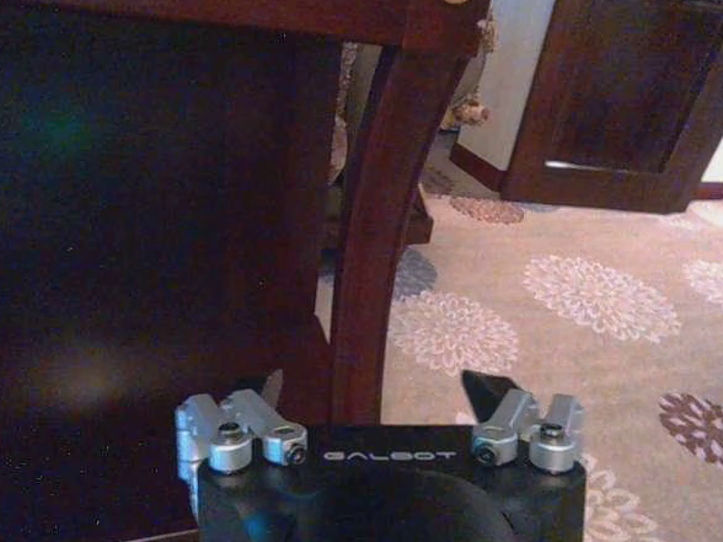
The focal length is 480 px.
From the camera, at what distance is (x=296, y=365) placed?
36.16 inches

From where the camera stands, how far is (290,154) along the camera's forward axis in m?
0.81

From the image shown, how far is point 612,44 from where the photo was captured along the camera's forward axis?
1752 millimetres

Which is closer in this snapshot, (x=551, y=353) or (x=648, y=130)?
(x=551, y=353)

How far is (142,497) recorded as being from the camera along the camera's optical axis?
2.222ft

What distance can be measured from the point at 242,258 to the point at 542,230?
1.28 metres

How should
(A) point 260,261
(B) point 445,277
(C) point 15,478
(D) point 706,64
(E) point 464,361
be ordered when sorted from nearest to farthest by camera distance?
(C) point 15,478, (A) point 260,261, (E) point 464,361, (B) point 445,277, (D) point 706,64

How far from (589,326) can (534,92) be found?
3.278 ft

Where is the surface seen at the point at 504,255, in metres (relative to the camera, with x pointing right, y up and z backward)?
(0.465, 0.052, -1.572)

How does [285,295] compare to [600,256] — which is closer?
[285,295]

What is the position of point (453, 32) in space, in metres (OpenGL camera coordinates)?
(0.072, 0.188, -0.380)

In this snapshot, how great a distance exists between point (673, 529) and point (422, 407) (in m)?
0.45

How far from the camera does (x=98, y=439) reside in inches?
29.10

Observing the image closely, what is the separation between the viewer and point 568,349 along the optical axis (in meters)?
1.17

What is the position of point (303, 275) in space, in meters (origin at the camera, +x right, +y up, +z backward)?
(-0.115, -0.010, -0.953)

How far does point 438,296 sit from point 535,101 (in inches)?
39.62

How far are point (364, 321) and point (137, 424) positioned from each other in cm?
45.4

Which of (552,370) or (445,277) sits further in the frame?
(445,277)

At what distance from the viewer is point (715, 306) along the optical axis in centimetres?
144.3

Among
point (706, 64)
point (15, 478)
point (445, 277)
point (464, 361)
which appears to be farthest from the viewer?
point (706, 64)

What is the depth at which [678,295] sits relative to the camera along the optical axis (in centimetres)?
146.9

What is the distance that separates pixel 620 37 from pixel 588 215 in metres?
0.66

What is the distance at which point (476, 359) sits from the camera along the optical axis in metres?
1.10
